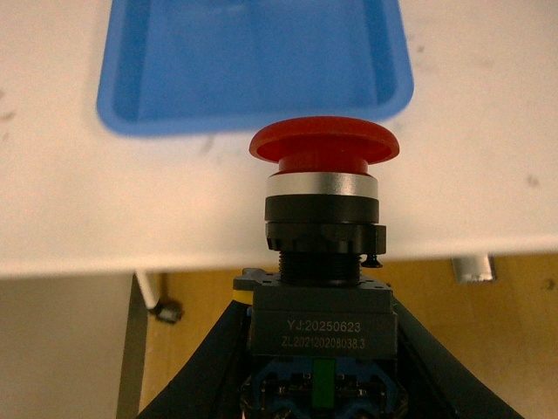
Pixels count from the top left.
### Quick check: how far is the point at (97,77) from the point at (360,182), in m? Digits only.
0.354

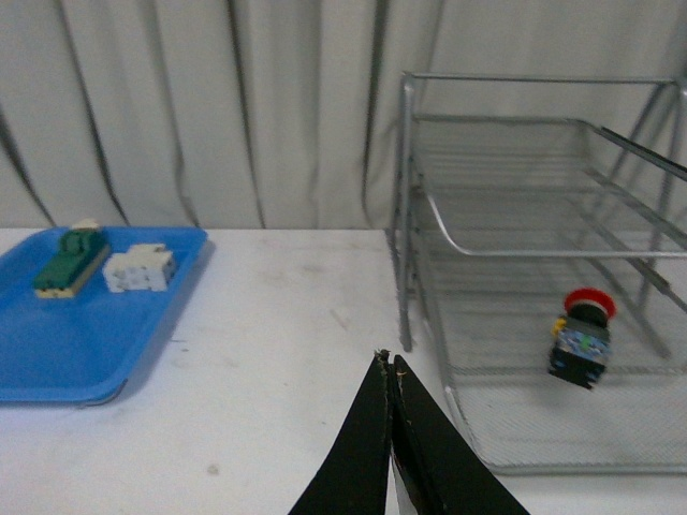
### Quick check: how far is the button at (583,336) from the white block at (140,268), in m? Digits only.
0.480

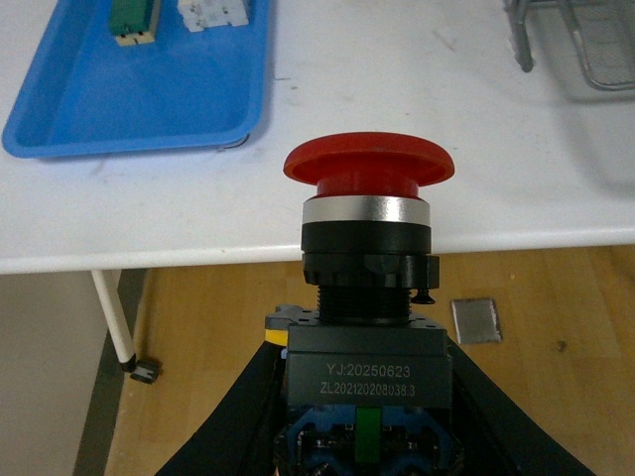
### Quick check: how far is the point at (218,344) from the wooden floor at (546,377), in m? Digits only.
0.913

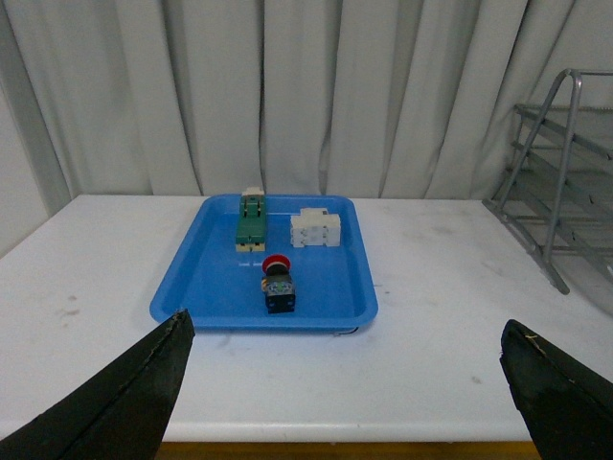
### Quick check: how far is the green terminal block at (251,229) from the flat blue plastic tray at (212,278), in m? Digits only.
0.100

